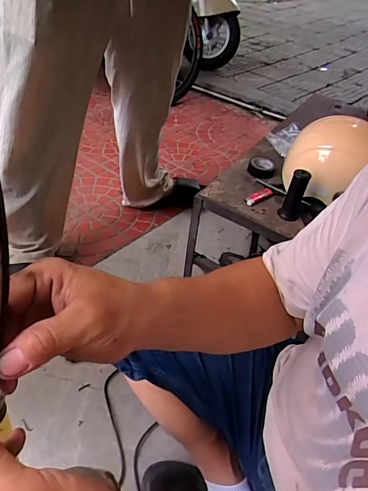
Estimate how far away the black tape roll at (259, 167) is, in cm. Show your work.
Opposite edges: (246, 168), (275, 168)
Actual size: about 7.3 cm
Size in pixels = 275 - 246 = 29 px
Focal length: about 370 px
Distance = focal length * actual size / size in pixels = 370 * 7.3 / 29 = 93.1 cm
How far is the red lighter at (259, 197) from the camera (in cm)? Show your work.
Opposite edges: (245, 203), (272, 190)
Actual size: about 6.8 cm
Size in pixels = sqrt((272 - 245)^2 + (203 - 190)^2) = 30 px
Distance = focal length * actual size / size in pixels = 370 * 6.8 / 30 = 83.9 cm
